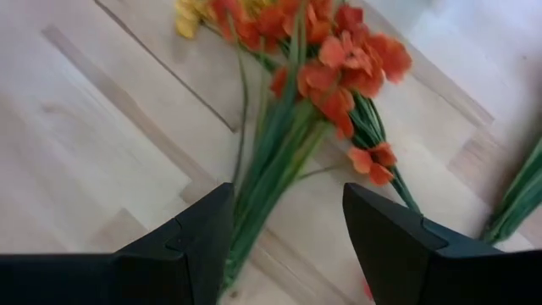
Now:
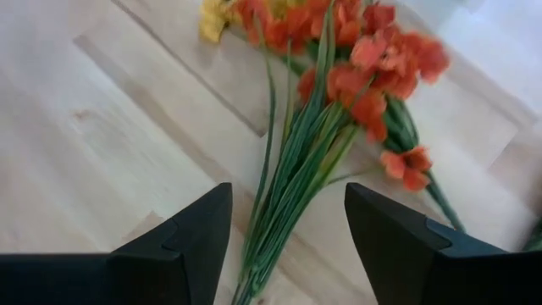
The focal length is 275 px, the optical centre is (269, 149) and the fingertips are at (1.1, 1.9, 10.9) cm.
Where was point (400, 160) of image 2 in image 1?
[366, 156]
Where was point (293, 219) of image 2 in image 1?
[264, 213]
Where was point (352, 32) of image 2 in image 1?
[322, 32]
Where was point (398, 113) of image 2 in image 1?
[365, 111]
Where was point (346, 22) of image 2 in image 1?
[317, 22]
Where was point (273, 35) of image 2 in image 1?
[246, 32]
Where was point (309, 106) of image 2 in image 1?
[281, 103]
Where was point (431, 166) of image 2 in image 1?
[396, 162]
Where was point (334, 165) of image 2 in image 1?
[304, 161]
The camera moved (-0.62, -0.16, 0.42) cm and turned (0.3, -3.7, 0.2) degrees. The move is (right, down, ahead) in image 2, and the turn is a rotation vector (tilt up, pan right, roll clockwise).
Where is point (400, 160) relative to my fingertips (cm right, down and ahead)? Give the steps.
Match in image 1: (366, 156)
Lens distortion: small
Corrected for the turn = (366, 156) rotated by (-0.3, 3.7, -0.2) degrees = (387, 157)
Disparity in x = 387 - 400 = -13 px
Pixels from centre = 387 - 269 = 118 px
Depth = (focal length * move right - pixels from centre * move ahead) / disparity = (275 * (-0.62) - 118 * 0.42) / (-13) = (-170.5 - 49.56) / (-13) = -220.06 / (-13) = 16.9 cm
Right of the camera = (x - centre x) * depth / focal length = (400 - 269) * 16.9 / 275 = 8.1 cm
Down from the camera = (y - centre y) * depth / focal length = (160 - 149) * 16.9 / 275 = 0.7 cm
Offset = (right, down, depth) - fingertips = (8.1, 0.7, 16.9) - (1.1, 1.9, 10.9) = (7.0, -1.2, 6.0) cm
Is that point where the fingertips would close? no
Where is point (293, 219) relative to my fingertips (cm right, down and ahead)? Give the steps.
Match in image 1: (264, 213)
Lens distortion: small
Corrected for the turn = (264, 213) rotated by (-0.3, 3.7, -0.2) degrees = (282, 215)
Disparity in x = 282 - 293 = -11 px
Pixels from centre = 282 - 269 = 13 px
Depth = (focal length * move right - pixels from centre * move ahead) / disparity = (275 * (-0.62) - 13 * 0.42) / (-11) = (-170.5 - 5.46) / (-11) = -175.96 / (-11) = 16.0 cm
Right of the camera = (x - centre x) * depth / focal length = (293 - 269) * 16.0 / 275 = 1.4 cm
Down from the camera = (y - centre y) * depth / focal length = (219 - 149) * 16.0 / 275 = 4.1 cm
Offset = (right, down, depth) - fingertips = (1.4, 4.1, 16.0) - (1.1, 1.9, 10.9) = (0.3, 2.2, 5.1) cm
Is that point where the fingertips would close? no
